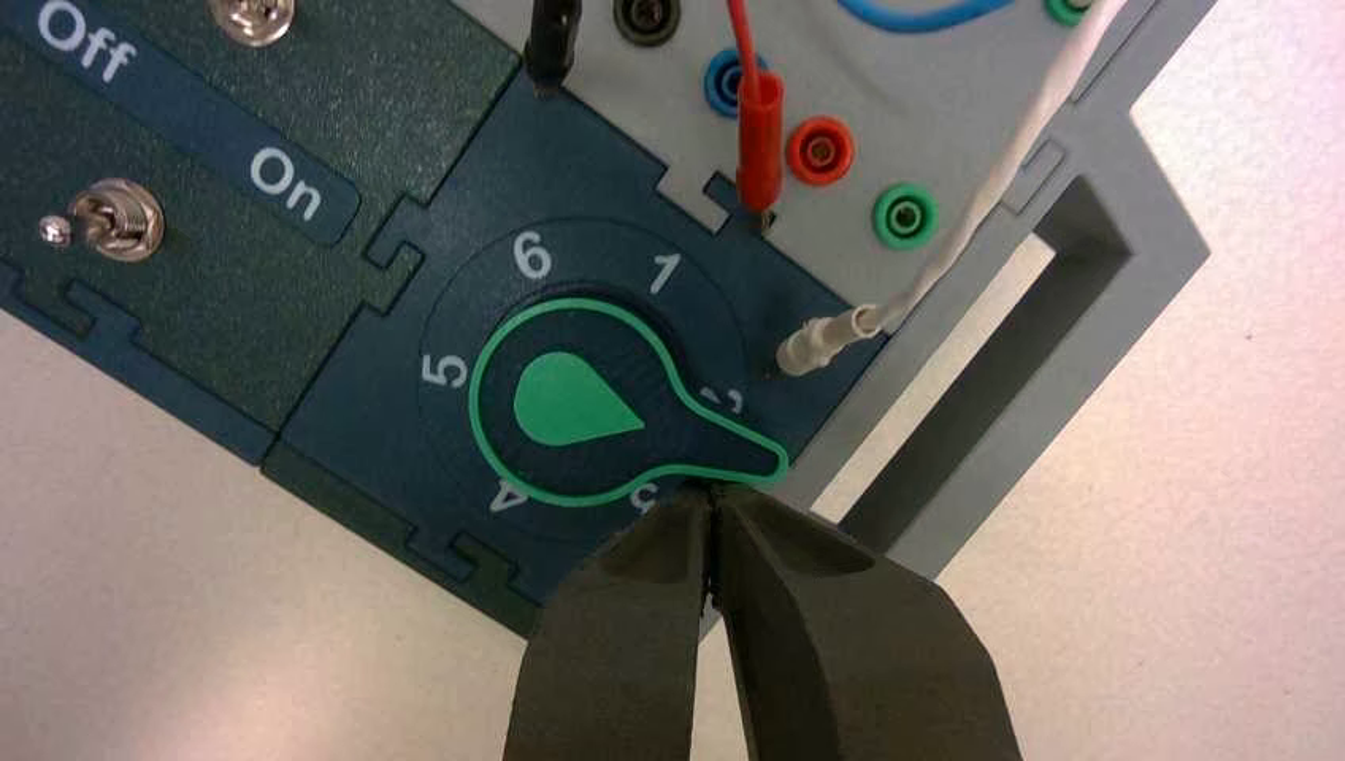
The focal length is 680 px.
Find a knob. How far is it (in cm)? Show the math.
Pixel: (578, 406)
Opposite edges: (609, 302), (635, 489)
Size in the image = √((635 - 609)² + (489 - 302)²) = 189 px
Actual size ≈ 3.7 cm
Distance from the camera = focal length × actual size / size in the image = 680 × 3.7 / 189 = 13.3 cm
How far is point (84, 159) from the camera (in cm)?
13.8
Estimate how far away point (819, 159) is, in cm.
14.1
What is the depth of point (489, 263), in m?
0.144
